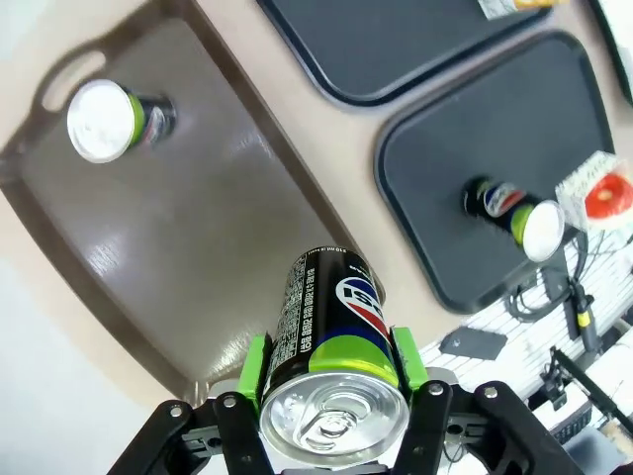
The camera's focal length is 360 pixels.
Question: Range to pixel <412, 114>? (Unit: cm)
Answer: Somewhere near 33.6 centimetres.

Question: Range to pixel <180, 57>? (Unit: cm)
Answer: Somewhere near 27.8 centimetres.

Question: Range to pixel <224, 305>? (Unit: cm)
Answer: Somewhere near 38.4 centimetres.

